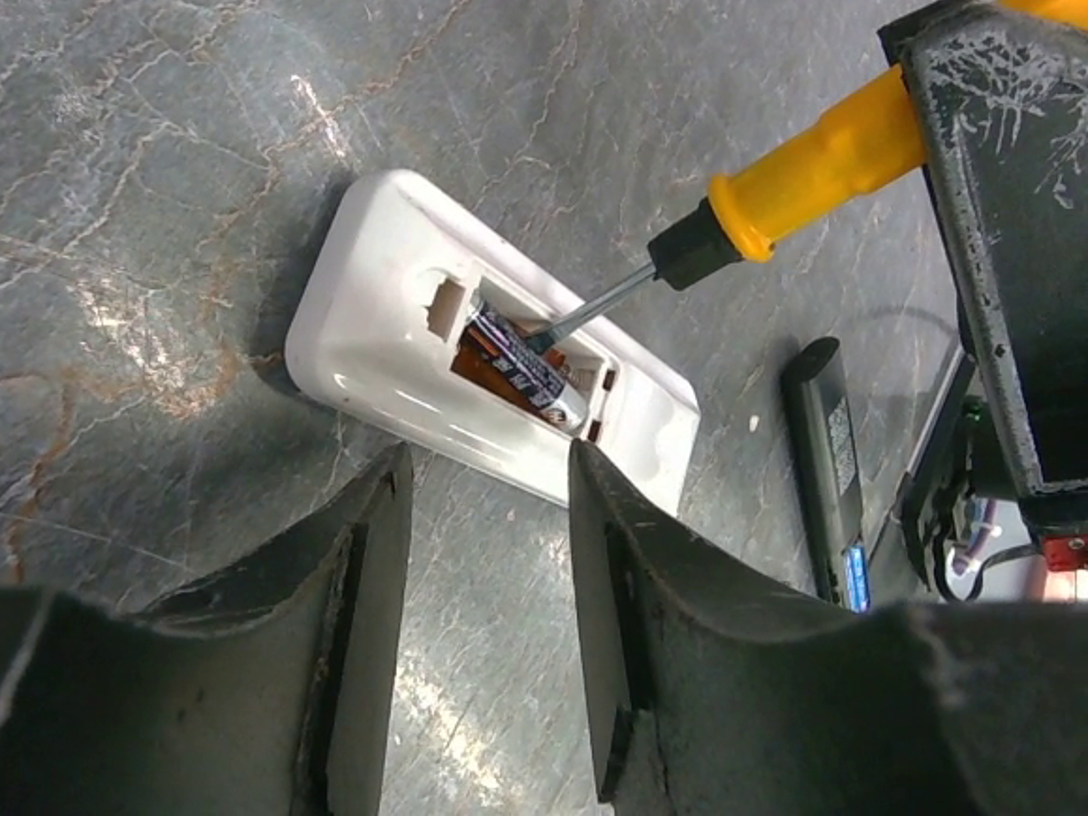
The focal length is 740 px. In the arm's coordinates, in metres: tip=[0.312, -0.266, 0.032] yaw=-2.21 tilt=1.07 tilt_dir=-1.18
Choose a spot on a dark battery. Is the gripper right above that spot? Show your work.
Dark battery: at (493, 337)
Spot straight below the gripper: (463, 459)
Error right in the picture ≈ 0.007 m
Error up in the picture ≈ 0.026 m
Picture right, in the arm's axes = (cos(yaw), sin(yaw)) = (cos(-2.21), sin(-2.21)) = (-0.597, -0.803)
Picture up, in the arm's axes = (-sin(yaw), cos(yaw)) = (0.803, -0.597)
Move = error right * picture right + error up * picture up = 0.007 * (-0.597, -0.803) + 0.026 * (0.803, -0.597) = (0.017, -0.021) m
New position = tip + move = (0.312, -0.266) + (0.017, -0.021) = (0.329, -0.287) m
Length of the move = sqrt(0.017^2 + (-0.021)^2) = 0.027 m
Lined up (within 0.02 m)? 0.027 >= 0.02, so no
